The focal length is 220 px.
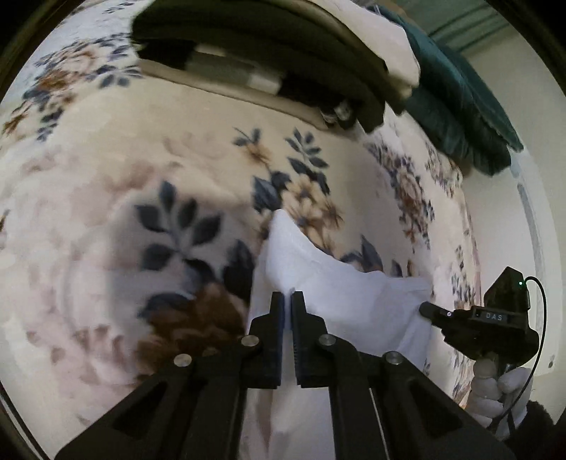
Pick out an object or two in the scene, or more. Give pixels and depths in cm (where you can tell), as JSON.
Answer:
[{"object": "small white garment", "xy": [340, 290]}, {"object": "pale floor", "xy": [509, 226]}, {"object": "floral blanket", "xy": [142, 170], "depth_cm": 13.8}, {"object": "dark green cushion", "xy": [456, 106]}]

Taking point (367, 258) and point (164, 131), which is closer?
point (164, 131)

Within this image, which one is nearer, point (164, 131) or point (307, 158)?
point (164, 131)

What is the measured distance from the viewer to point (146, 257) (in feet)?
0.42

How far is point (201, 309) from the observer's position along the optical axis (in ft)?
0.46

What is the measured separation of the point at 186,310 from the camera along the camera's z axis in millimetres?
133

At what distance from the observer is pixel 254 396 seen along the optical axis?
0.434 ft

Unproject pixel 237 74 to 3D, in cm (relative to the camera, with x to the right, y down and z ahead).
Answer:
(-4.9, -16.8, 17.1)

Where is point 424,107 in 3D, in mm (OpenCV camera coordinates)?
(421, -391, 459)

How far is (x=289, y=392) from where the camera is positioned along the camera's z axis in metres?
0.14

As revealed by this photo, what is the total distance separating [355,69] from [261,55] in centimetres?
9.1

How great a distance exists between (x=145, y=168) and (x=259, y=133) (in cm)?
12.2

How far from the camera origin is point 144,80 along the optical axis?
0.15 m

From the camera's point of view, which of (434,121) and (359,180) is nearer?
(359,180)

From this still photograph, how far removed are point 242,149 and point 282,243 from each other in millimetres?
98

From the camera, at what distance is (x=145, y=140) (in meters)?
0.14

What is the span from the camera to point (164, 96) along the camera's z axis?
0.16 metres

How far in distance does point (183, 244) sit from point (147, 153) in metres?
0.09
